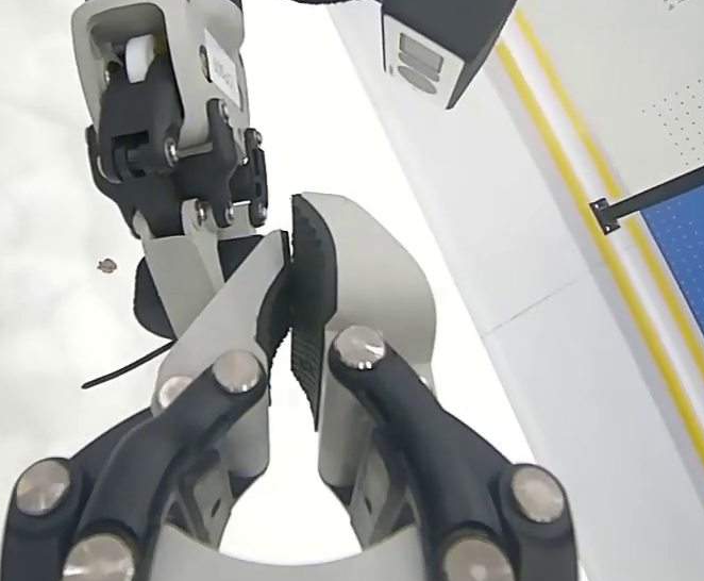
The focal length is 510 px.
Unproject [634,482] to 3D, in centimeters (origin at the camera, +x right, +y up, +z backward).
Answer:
(82.0, -55.9, -166.7)

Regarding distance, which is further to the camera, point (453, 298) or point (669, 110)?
point (669, 110)

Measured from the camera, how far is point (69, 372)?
35.1 cm

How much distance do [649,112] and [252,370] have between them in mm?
1951

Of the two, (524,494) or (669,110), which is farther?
(669,110)

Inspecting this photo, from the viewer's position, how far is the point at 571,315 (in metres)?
1.65

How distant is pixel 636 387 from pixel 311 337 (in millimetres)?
1908

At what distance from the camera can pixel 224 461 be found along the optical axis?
8.2 centimetres

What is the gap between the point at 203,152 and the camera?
0.518ft

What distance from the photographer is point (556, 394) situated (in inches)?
60.58

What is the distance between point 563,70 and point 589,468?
1.28 metres

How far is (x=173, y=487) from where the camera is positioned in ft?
0.24

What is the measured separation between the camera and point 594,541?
1525mm

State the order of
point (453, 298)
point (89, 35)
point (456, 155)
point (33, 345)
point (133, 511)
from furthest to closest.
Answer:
1. point (456, 155)
2. point (453, 298)
3. point (33, 345)
4. point (89, 35)
5. point (133, 511)

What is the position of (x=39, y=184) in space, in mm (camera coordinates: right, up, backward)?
(-235, 74, -362)

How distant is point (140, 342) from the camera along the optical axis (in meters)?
0.38

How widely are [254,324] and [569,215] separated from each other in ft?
6.06

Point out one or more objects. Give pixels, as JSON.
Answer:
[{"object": "zip tie", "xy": [129, 367]}]
